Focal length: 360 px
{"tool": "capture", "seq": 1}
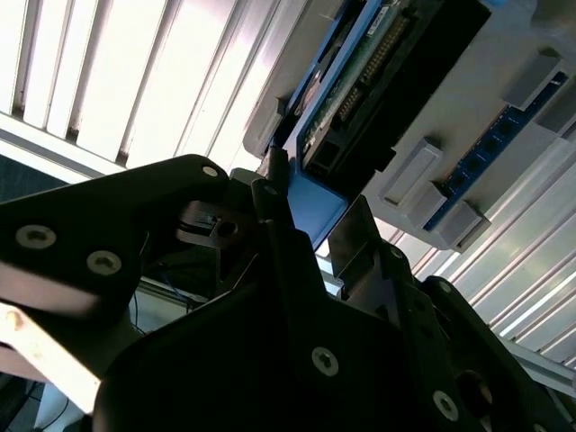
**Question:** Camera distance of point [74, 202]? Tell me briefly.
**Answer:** 8 centimetres or so.

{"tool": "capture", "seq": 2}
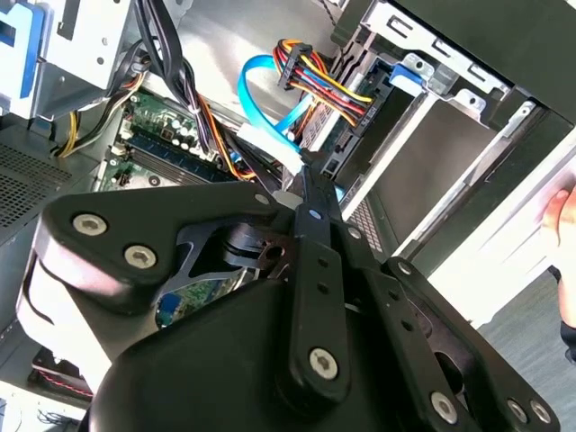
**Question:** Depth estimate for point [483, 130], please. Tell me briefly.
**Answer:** Approximately 23 centimetres.

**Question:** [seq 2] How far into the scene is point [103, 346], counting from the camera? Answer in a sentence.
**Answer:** It's roughly 6 centimetres from the lens.

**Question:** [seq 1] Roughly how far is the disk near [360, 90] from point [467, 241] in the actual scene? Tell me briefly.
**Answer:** Straight line: 22 centimetres.

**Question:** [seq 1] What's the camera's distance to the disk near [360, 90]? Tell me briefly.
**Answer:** 11 centimetres from the camera.

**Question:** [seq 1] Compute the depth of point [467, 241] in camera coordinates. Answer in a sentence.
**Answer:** The depth is 29 centimetres.

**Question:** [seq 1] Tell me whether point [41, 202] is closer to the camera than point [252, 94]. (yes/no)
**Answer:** Yes.

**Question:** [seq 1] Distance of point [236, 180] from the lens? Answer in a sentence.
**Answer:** It's 12 centimetres away.

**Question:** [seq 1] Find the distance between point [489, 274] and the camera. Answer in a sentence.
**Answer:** The camera is 34 centimetres from point [489, 274].

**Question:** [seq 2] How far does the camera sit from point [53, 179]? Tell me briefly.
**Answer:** About 32 centimetres.

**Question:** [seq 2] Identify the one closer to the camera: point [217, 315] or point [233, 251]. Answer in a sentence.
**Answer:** It's point [217, 315].

